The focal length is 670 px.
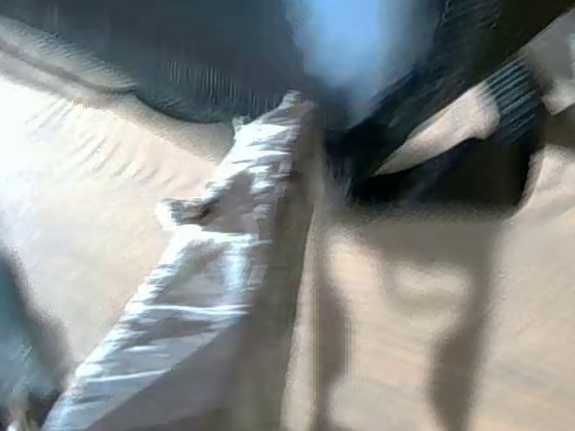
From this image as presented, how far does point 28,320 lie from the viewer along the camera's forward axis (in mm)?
640

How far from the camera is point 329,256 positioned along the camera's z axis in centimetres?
34.1

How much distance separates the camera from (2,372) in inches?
26.84

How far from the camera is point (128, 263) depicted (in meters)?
0.48
